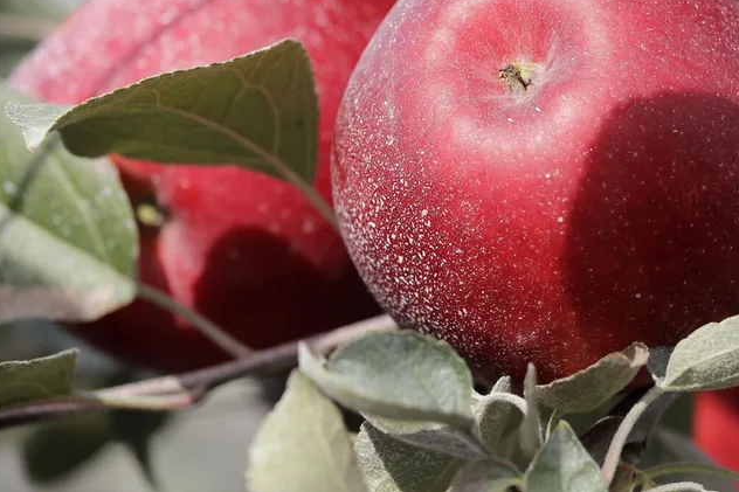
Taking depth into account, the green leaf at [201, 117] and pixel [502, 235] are 3 inches apart.
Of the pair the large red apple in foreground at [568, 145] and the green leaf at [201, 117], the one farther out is the green leaf.
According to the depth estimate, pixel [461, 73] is 12 inches from the camera.
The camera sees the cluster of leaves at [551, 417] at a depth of 12 inches.
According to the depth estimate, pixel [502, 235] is 11 inches from the camera.
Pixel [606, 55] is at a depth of 12 inches.
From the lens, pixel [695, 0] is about 12 inches away.
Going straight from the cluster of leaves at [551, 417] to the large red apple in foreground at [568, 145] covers 2 inches.
